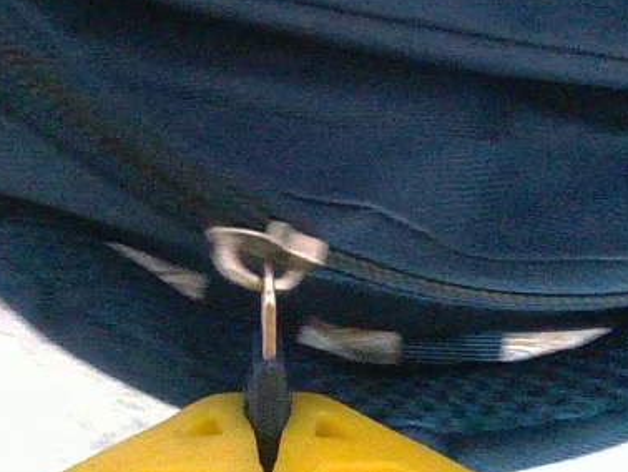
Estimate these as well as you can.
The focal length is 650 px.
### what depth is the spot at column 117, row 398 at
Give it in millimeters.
About 148 mm

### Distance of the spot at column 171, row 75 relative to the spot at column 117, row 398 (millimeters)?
About 74 mm

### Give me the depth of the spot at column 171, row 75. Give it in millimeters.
About 135 mm

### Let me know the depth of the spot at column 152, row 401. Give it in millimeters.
About 150 mm

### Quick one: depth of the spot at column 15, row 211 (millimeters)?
About 131 mm

